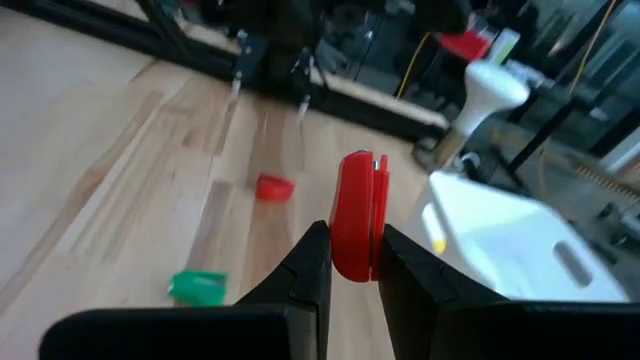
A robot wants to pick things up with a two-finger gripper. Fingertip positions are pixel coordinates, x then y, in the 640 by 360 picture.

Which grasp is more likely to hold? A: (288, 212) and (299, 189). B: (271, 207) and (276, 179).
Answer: B

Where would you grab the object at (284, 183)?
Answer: [[259, 212], [276, 172]]

